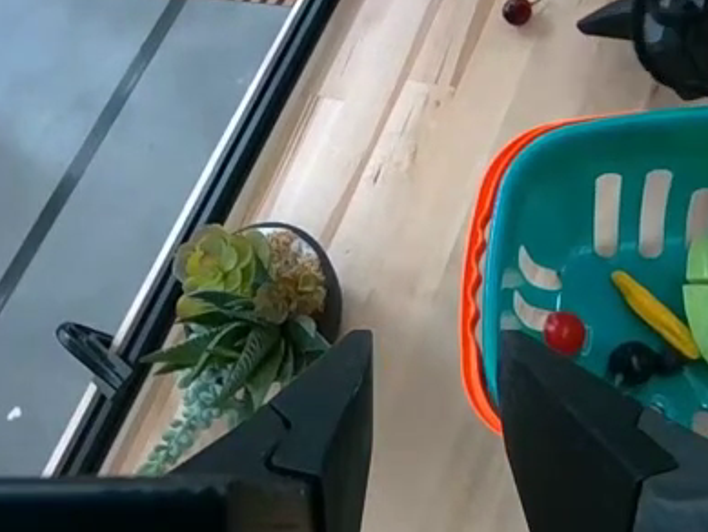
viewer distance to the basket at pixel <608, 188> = 338 millimetres
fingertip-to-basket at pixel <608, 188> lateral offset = right 114 millimetres
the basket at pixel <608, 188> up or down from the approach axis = down
